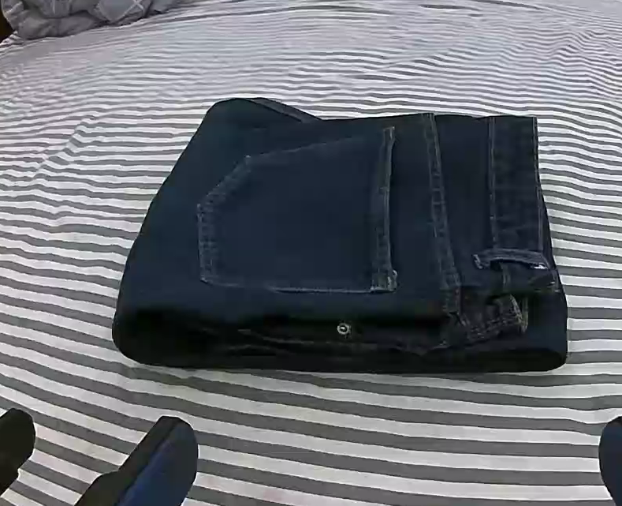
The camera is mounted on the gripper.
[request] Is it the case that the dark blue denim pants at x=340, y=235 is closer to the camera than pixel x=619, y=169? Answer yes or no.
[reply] Yes
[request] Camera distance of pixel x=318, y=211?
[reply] 34.3 centimeters
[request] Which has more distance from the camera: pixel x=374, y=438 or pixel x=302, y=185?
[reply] Pixel x=302, y=185
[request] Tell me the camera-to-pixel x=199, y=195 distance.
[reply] 37.7 centimeters
